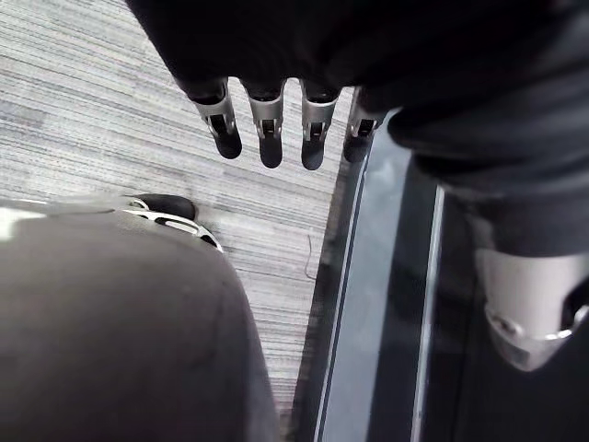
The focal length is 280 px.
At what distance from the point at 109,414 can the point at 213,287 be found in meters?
0.085

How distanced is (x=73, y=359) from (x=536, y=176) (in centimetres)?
13.5

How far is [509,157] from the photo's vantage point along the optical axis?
6.1 centimetres

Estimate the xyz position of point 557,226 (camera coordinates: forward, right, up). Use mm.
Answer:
(69, 62, 1)

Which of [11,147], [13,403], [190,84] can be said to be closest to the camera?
[13,403]

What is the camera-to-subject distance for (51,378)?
0.257 feet

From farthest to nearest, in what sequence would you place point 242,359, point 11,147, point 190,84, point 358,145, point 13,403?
1. point 11,147
2. point 358,145
3. point 242,359
4. point 190,84
5. point 13,403

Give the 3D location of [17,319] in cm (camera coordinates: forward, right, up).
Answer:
(8.8, -9.1, -2.9)

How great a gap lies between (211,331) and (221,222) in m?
0.486

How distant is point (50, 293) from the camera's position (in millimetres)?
104

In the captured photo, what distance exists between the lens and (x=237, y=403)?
103 mm

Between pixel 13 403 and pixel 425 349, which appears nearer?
pixel 13 403

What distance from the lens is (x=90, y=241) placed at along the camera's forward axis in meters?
0.147

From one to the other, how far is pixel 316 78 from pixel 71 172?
59.6 cm

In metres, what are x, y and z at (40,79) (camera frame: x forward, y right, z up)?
(0.482, -0.459, 0.260)

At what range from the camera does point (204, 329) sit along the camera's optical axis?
125 mm

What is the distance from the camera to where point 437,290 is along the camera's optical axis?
0.598 metres

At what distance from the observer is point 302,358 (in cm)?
63.0

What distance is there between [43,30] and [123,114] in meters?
0.186

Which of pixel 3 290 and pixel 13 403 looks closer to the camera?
pixel 13 403

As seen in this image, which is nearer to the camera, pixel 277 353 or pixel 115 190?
pixel 115 190

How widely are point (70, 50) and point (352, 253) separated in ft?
2.070

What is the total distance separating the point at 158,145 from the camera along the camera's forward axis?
0.547 metres
